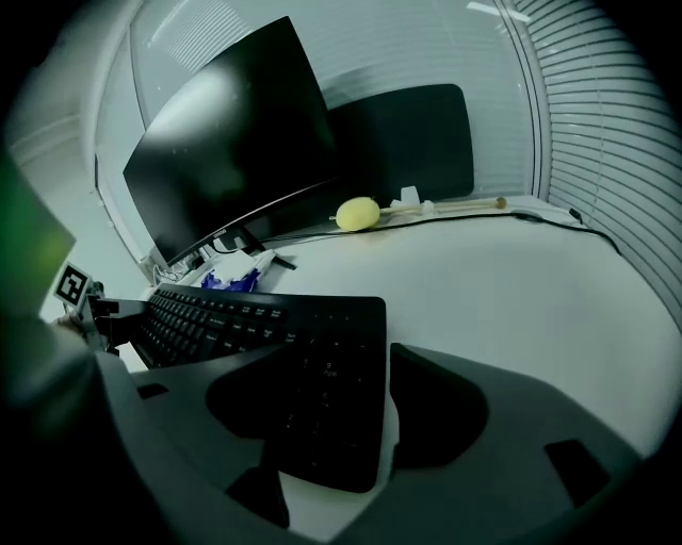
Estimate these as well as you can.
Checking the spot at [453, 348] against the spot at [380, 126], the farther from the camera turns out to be the spot at [380, 126].
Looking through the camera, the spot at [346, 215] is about 31 cm away.
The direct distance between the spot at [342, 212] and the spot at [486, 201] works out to 31 cm.
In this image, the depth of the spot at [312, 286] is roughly 25 cm.
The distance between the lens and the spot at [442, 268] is 19 cm.
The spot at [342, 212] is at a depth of 31 cm.
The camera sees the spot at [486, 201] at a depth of 26 cm.
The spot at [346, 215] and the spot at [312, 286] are 16 cm apart.
